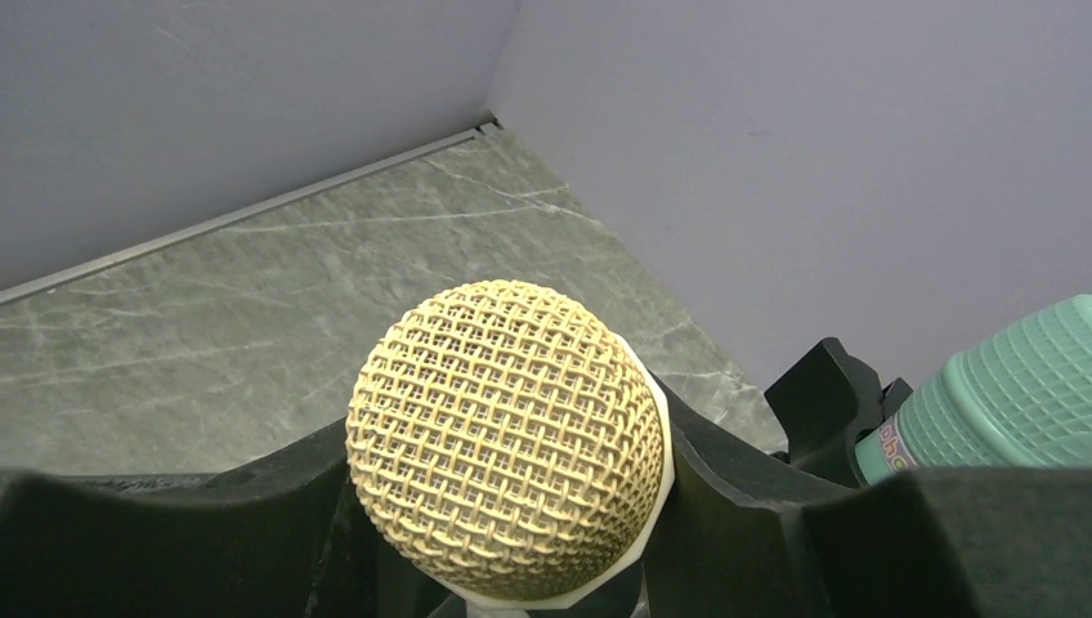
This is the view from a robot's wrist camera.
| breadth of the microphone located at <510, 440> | 50 millimeters |
